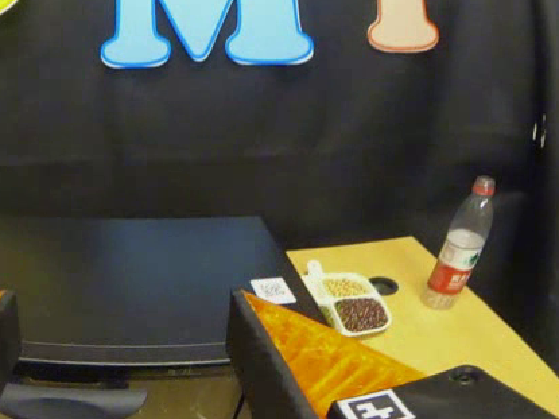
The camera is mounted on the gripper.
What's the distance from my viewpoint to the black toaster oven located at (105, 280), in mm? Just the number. 329
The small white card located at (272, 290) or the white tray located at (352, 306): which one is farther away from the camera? white tray
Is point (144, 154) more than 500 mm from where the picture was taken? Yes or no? Yes
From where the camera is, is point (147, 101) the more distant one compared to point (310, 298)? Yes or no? Yes
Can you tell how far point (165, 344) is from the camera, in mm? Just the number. 272
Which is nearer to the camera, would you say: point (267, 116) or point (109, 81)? point (109, 81)
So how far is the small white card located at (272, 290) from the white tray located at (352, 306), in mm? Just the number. 290
